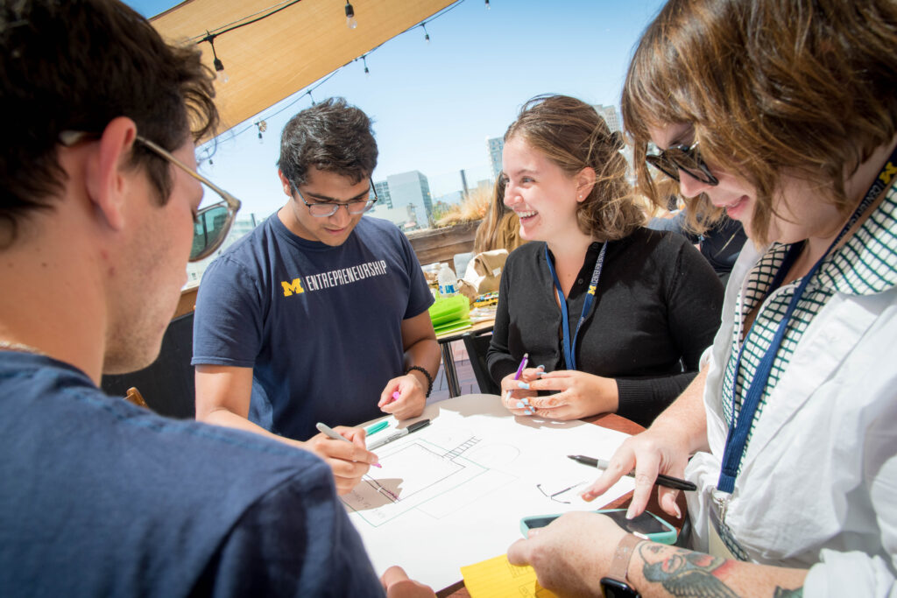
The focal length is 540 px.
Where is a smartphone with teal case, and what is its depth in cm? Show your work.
Pixel: (619, 516)
Opposite edges: (522, 519), (674, 528)
Size in the image = √((674 - 522)² + (528 - 519)²) = 152 px
Physical size ≈ 14.7 cm
Depth = focal length · physical size / size in the image = 540 · 14.7 / 152 = 52.2 cm
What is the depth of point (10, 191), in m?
0.31
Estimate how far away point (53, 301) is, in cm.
32.6
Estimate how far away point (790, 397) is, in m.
0.46
